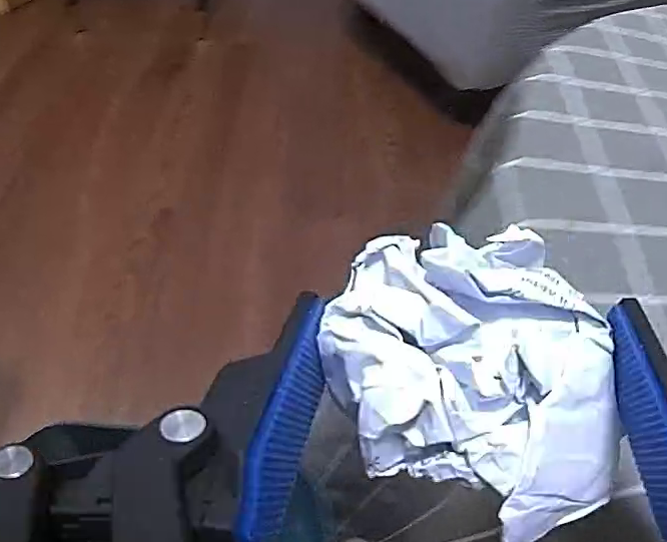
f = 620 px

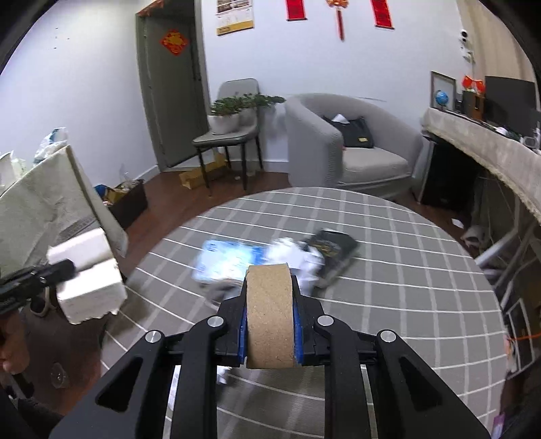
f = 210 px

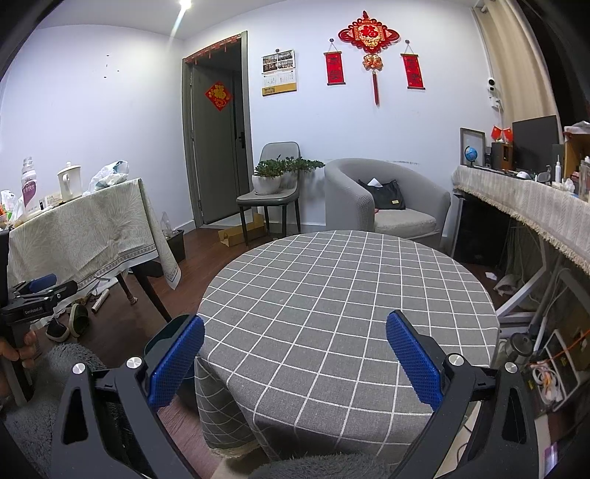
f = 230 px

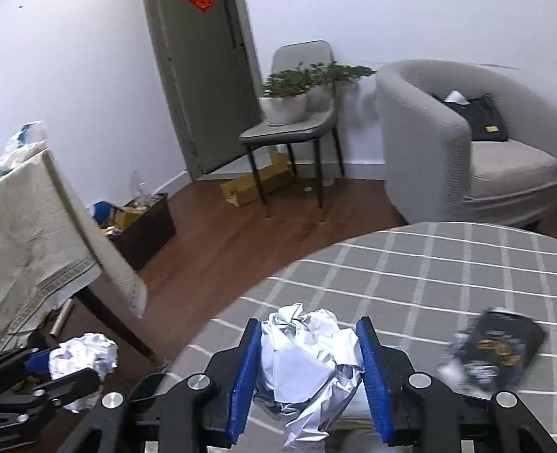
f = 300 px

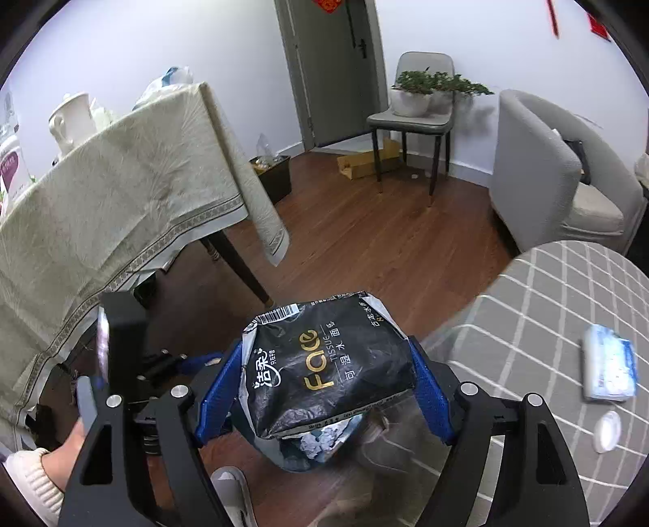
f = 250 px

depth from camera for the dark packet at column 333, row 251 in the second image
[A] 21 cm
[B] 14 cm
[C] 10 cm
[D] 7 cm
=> [A]
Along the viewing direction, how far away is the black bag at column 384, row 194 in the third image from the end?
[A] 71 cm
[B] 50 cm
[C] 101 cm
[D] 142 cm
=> [D]
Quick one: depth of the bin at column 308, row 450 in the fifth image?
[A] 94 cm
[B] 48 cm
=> [B]
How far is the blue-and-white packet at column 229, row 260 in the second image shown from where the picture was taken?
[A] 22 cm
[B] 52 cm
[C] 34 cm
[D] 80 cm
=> [A]
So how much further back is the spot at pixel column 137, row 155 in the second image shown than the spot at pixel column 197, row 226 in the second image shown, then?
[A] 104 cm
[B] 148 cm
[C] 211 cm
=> [B]
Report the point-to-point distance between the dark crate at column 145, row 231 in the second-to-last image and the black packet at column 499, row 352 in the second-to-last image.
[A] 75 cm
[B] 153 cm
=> [B]
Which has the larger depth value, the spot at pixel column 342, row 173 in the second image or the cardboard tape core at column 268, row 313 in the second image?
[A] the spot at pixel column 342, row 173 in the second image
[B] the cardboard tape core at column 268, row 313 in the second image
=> [A]
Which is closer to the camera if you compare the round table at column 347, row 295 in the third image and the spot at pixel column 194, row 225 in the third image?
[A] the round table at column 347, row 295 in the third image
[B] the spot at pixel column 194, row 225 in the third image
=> [A]
